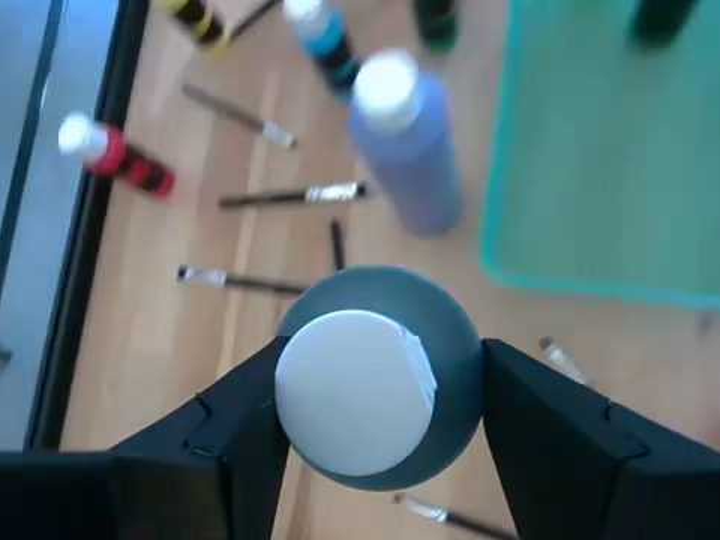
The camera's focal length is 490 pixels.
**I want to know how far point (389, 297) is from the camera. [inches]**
That's 4.1 in.

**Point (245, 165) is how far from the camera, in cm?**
It's 41.7 cm away.

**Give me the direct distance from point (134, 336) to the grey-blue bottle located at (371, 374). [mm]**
Just about 385 mm.

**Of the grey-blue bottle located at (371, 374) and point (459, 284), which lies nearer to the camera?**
The nearer one is the grey-blue bottle located at (371, 374).

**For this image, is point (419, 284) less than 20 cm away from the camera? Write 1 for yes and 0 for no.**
1

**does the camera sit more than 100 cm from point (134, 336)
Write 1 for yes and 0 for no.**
0

